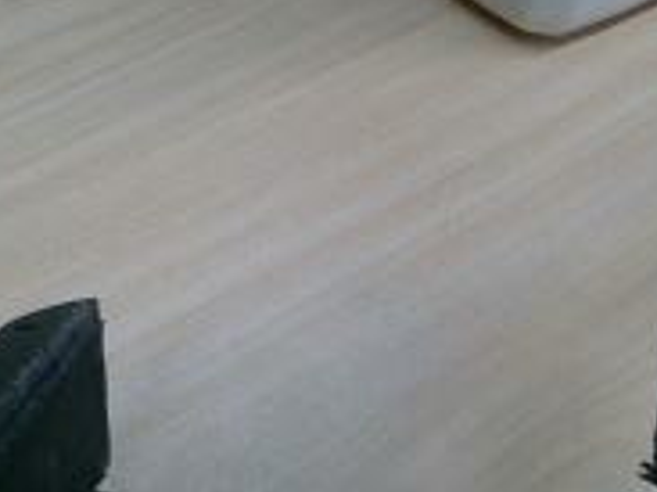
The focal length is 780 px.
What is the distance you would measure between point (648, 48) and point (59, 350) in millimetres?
178

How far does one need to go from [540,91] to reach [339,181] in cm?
5.9

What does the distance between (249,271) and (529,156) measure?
71 millimetres

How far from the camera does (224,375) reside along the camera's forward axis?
144 millimetres

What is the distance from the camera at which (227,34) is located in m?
0.207

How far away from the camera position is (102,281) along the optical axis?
0.156 meters

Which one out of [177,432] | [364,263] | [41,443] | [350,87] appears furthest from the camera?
[350,87]

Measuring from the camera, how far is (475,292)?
157 millimetres

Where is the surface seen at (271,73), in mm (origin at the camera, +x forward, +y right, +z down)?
(198, -14, -43)

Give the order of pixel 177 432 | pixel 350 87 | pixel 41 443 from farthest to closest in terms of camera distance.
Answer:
pixel 350 87, pixel 177 432, pixel 41 443

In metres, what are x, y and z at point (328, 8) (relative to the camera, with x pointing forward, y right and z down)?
(0.214, 0.000, -0.064)

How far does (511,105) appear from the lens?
0.630ft

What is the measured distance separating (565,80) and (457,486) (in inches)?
4.41

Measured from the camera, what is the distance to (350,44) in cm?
20.5

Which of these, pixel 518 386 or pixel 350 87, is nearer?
pixel 518 386

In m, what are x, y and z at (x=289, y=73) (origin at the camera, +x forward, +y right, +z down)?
(0.198, -0.010, -0.043)

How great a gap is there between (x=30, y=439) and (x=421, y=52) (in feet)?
0.514

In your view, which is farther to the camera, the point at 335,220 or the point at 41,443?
the point at 335,220

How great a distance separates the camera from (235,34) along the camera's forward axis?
0.207 metres

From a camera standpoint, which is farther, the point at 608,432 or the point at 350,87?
the point at 350,87

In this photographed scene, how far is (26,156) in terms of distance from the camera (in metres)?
0.178

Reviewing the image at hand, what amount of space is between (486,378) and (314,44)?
103 mm

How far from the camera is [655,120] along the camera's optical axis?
7.48 inches
